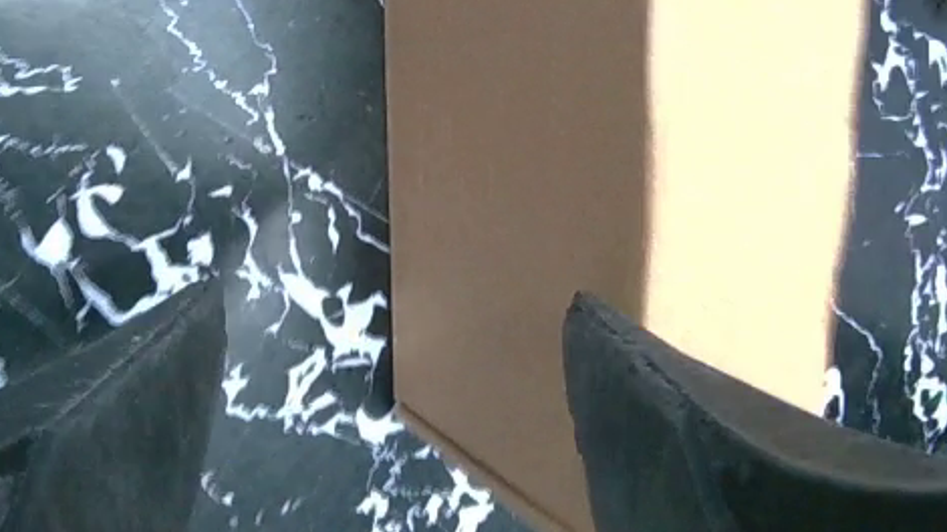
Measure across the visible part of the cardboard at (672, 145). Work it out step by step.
True size ≈ 10.9 cm
Endpoints: (389, 145), (851, 145)
Size in pixels = 851 − 389 = 462 px
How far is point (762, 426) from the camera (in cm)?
8.2
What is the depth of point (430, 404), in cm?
21.4
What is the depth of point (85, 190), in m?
0.18
